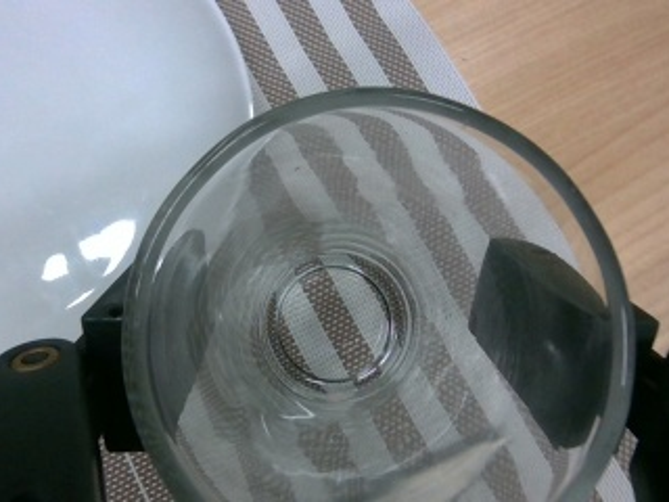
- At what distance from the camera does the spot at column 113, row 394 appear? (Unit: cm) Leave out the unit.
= 7.2
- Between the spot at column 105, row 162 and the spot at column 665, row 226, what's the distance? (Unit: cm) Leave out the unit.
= 21.0
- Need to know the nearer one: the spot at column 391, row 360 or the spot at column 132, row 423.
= spot at column 132, row 423
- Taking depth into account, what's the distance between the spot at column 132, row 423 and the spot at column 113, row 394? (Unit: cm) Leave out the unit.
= 0.6
